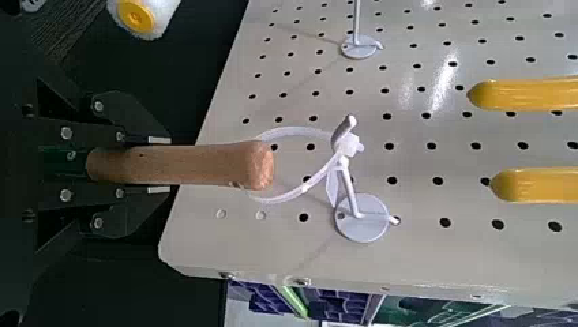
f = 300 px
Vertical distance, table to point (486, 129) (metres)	0.00
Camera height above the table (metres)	0.18
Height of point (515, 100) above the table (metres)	0.09
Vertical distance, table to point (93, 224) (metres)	0.10
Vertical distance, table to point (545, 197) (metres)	0.09
